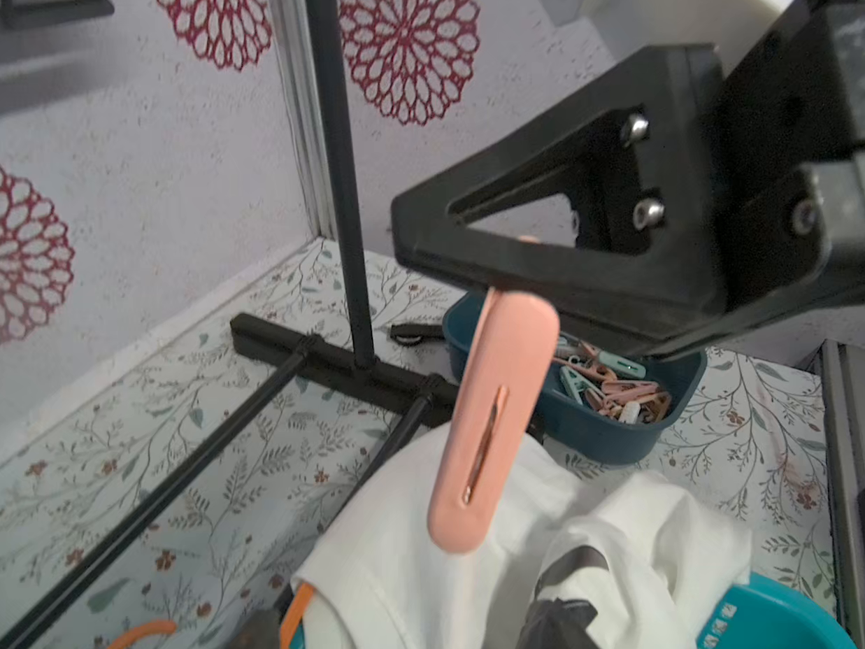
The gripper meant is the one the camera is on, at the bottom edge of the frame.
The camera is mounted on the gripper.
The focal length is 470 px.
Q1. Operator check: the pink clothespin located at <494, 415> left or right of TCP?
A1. Right.

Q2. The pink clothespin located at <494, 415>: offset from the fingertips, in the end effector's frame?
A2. Right 0.7 in / up 1.1 in / forward 1.3 in.

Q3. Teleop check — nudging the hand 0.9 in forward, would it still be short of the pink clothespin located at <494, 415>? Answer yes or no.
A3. Yes.

